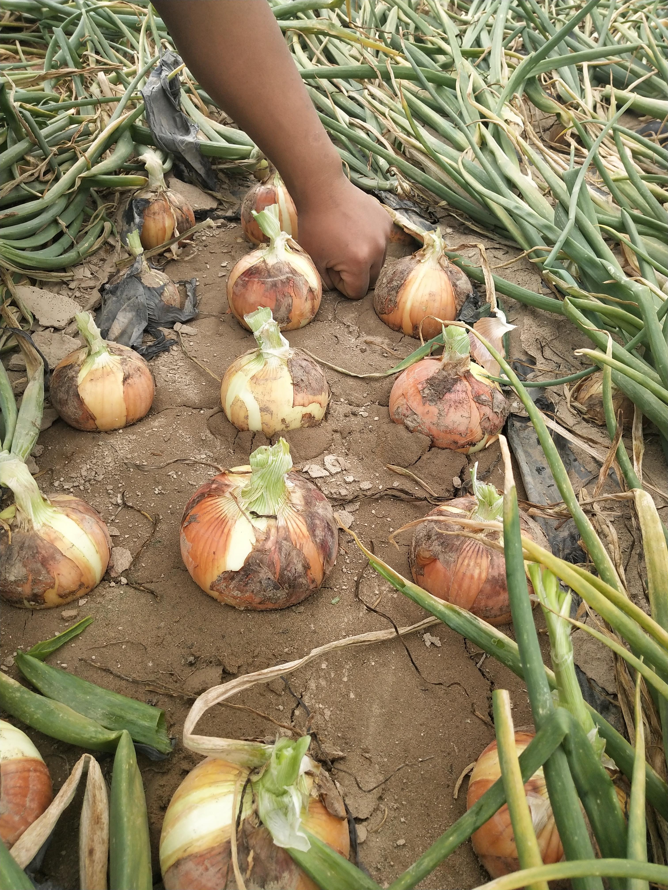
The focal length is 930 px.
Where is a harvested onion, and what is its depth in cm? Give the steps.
Location: (259, 533)
Edges: (215, 597), (298, 474)
Apparent size = sqrt((298 - 215)**2 + (597 - 474)**2) = 148 px
Physical size ~ 9.2 cm
Distance from the camera = focal length * physical size / apparent size = 930 * 9.2 / 148 = 57.8 cm
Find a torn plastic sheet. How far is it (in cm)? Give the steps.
Location: (174, 120)
Edges: (154, 68), (211, 189)
Apparent size = sqrt((211 - 154)**2 + (189 - 68)**2) = 134 px
Physical size ~ 13.4 cm
Distance from the camera = focal length * physical size / apparent size = 930 * 13.4 / 134 = 93.0 cm
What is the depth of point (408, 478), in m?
0.681
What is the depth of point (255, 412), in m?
0.678
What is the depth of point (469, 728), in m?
0.546
